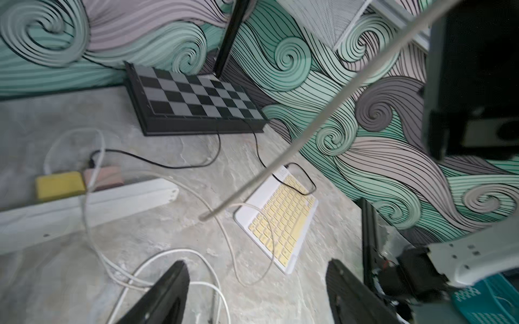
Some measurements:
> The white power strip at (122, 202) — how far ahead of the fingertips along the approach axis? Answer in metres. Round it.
0.13m
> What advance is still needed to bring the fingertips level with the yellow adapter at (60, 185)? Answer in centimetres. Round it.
13cm
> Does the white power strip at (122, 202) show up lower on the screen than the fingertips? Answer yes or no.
No
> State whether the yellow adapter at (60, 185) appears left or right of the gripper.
Left
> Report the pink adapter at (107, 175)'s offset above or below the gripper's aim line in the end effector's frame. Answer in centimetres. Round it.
Down: 4cm
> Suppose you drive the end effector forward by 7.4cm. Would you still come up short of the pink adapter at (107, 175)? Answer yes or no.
Yes
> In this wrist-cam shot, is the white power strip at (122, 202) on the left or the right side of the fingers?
Left
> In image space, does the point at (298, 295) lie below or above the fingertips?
Below
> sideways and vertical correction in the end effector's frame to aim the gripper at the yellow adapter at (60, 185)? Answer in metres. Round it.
Left: 0.24m, down: 0.04m
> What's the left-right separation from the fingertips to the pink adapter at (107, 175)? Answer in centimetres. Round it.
Left: 21cm
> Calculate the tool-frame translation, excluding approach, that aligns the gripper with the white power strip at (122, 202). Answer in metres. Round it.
Left: 0.18m, down: 0.06m
